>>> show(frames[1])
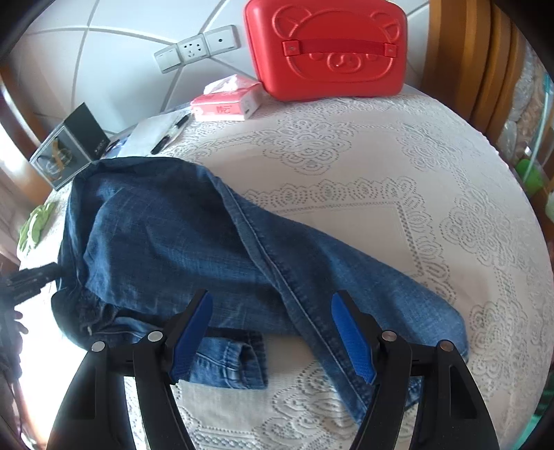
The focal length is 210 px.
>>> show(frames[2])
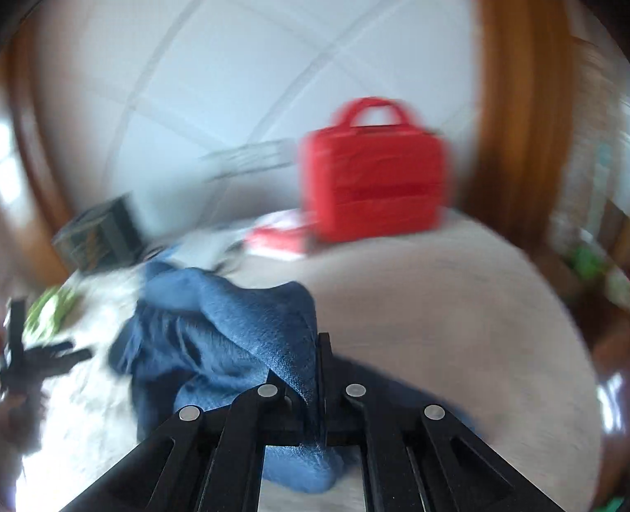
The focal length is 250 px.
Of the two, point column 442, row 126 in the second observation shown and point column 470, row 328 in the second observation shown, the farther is point column 442, row 126 in the second observation shown.
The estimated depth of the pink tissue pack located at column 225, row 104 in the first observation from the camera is 30.6 cm.
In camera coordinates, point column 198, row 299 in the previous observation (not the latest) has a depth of 9.6 cm.
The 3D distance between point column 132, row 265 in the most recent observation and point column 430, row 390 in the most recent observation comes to 70.8 cm.
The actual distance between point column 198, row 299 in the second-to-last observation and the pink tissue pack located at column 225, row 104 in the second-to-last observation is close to 33.3 cm.
